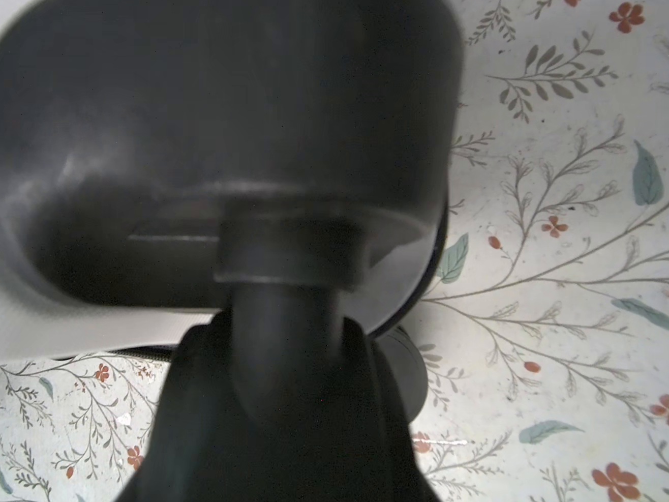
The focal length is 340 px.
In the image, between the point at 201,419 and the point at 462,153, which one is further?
the point at 462,153

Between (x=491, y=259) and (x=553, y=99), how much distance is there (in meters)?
0.101

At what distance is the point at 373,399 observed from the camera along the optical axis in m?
0.069

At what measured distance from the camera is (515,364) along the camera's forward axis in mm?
233

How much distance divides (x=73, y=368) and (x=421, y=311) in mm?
313

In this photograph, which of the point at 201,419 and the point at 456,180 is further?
the point at 456,180

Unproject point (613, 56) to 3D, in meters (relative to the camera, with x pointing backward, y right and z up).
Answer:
(-0.227, 0.164, 0.110)

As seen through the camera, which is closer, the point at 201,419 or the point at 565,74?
the point at 201,419

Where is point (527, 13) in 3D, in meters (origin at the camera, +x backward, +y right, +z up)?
(-0.235, 0.123, 0.145)

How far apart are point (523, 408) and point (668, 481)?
0.221ft

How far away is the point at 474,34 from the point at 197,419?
0.893ft

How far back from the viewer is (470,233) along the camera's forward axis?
0.239 meters

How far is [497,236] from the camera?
23.6 cm

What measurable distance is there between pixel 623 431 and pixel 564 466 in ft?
0.117

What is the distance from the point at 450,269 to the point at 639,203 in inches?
4.14

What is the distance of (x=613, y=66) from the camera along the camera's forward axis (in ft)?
0.745

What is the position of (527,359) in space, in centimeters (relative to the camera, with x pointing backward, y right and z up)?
(-23.2, 11.2, -5.9)

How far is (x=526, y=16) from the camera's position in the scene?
0.773 feet

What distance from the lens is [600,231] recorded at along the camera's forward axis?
0.227m

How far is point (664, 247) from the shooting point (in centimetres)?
22.1

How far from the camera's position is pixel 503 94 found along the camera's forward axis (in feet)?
0.778
